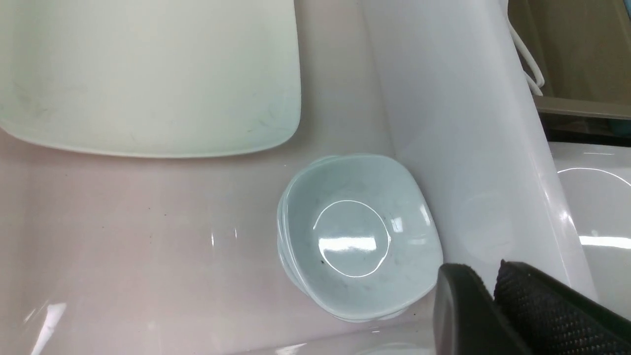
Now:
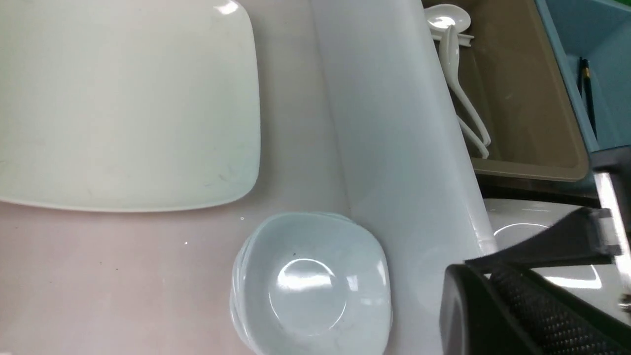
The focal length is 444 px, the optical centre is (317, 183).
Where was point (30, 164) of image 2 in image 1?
[75, 111]
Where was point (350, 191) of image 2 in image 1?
[394, 135]
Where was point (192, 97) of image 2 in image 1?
[230, 42]
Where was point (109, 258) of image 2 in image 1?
[157, 203]
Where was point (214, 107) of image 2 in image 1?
[252, 51]
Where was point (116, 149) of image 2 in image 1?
[157, 96]
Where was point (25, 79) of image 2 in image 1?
[64, 27]
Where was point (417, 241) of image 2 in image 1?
[469, 181]
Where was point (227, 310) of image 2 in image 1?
[274, 255]
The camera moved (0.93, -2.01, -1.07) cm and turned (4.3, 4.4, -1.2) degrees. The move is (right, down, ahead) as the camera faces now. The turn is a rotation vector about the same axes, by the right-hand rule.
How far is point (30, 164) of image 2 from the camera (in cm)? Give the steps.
Same point in image 1: (75, 111)
Lens distortion: small
Corrected for the turn = (75, 111) rotated by (-4.3, -4.4, 1.2) degrees = (33, 137)
Shift in y = 137 - 164 = -27 px
Pixels from centre = 137 - 183 = -46 px
Depth = (focal length × move down - pixels from centre × move ahead) / shift = (444 × (-2.01) - (-46) × (-1.07)) / (-27) = (-892.44 - 49.22) / (-27) = -941.66 / (-27) = 34.9 cm
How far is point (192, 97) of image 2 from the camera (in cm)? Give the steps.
Same point in image 1: (230, 42)
Lens distortion: small
Corrected for the turn = (230, 42) rotated by (-4.3, -4.4, 1.2) degrees = (199, 74)
Shift in y = 74 - 97 = -23 px
Pixels from centre = 74 - 183 = -109 px
Depth = (focal length × move down - pixels from centre × move ahead) / shift = (444 × (-2.01) - (-109) × (-1.07)) / (-23) = (-892.44 - 116.63) / (-23) = -1009.07 / (-23) = 43.9 cm
